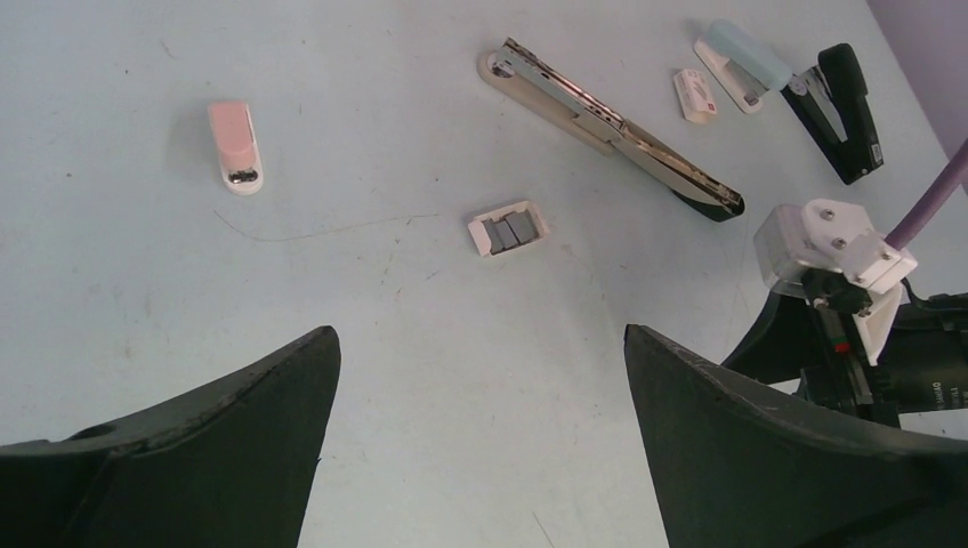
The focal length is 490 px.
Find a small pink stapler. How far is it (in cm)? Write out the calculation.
Pixel: (230, 117)
Edges: (227, 101), (246, 194)
Size in the image = sqrt((246 - 227)^2 + (194 - 101)^2) = 95 px
Actual size: about 6.4 cm
Distance = focal length * actual size / size in the image = 490 * 6.4 / 95 = 33.0 cm
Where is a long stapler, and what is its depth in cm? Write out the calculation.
Pixel: (513, 69)
Edges: (489, 54), (730, 217)
Size in the image = sqrt((730 - 489)^2 + (217 - 54)^2) = 291 px
Actual size: about 27.7 cm
Distance = focal length * actual size / size in the image = 490 * 27.7 / 291 = 46.6 cm
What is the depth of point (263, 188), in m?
0.364
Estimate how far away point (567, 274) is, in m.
0.420
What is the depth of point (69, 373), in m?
0.294
